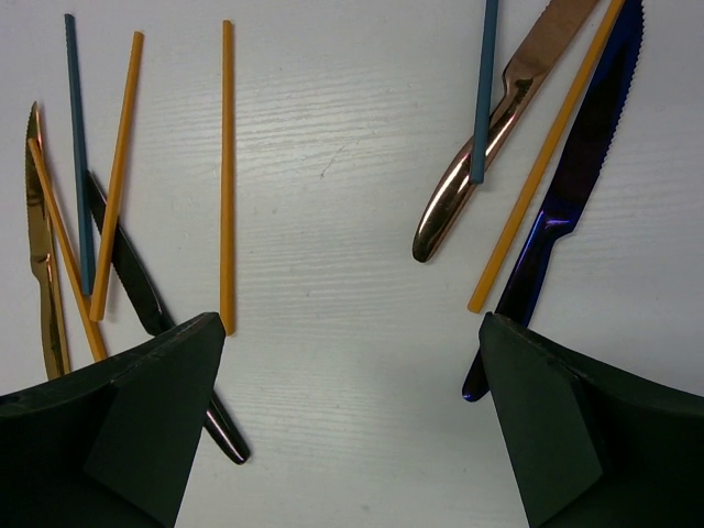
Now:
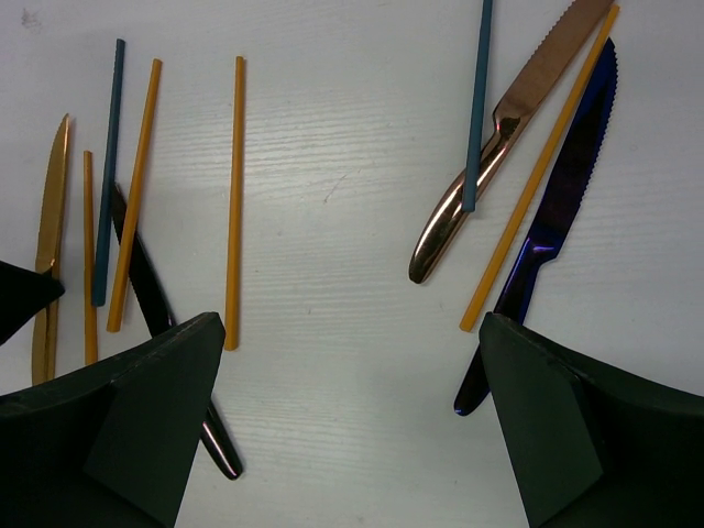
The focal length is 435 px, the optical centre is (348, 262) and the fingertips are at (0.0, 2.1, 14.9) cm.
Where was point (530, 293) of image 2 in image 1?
[543, 270]
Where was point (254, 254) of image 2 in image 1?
[248, 234]
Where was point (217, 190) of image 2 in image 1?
[207, 167]
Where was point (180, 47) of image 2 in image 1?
[163, 14]
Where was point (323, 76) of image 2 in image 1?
[318, 39]
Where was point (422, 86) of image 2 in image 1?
[425, 46]
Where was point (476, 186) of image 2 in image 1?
[485, 155]
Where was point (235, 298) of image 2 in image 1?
[230, 283]
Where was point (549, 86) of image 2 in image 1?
[566, 41]
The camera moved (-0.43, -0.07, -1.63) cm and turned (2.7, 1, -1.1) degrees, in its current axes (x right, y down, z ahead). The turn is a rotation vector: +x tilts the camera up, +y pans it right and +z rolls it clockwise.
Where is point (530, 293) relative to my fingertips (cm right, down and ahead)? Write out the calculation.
Match in image 1: (543, 270)
Lens distortion: small
Without the rotation = (543, 270) rotated by (-2.7, -1, 1.1) degrees = (534, 294)
Disparity in x = 534 - 530 = 4 px, too small to triangulate
Estimated depth ≈ 23.2 cm
Right of the camera = (x - centre x) × depth / focal length = (530 - 348) × 23.2 / 435 = 9.7 cm
Down from the camera = (y - centre y) × depth / focal length = (293 - 262) × 23.2 / 435 = 1.7 cm
Offset = (right, down, depth) - fingertips = (9.7, 1.7, 23.2) - (0.0, 2.1, 14.9) = (9.7, -0.4, 8.3) cm
Between the fingers? no
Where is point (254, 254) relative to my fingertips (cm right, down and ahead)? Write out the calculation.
Match in image 1: (248, 234)
Lens distortion: small
Without the rotation = (248, 234) rotated by (-2.7, -1, 1.1) degrees = (241, 252)
Disparity in x = 241 - 254 = -13 px
Pixels from centre = 241 - 348 = -107 px
Depth = (focal length × move right - pixels from centre × move ahead) / disparity = (435 × (-0.43) - (-107) × (-1.63)) / (-13) = (-187.05 - 174.41) / (-13) = -361.46 / (-13) = 27.8 cm
Right of the camera = (x - centre x) × depth / focal length = (254 - 348) × 27.8 / 435 = -6.0 cm
Down from the camera = (y - centre y) × depth / focal length = (254 - 262) × 27.8 / 435 = -0.5 cm
Offset = (right, down, depth) - fingertips = (-6.0, -0.5, 27.8) - (0.0, 2.1, 14.9) = (-6.0, -2.6, 12.9) cm
Between the fingers? no
